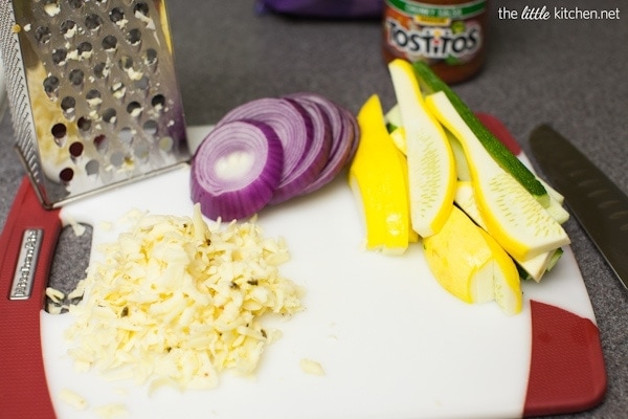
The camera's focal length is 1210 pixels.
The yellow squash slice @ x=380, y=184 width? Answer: It measures about 4.1 cm.
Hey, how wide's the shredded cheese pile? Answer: About 16.0 cm.
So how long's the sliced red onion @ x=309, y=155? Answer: I'd say 7.3 cm.
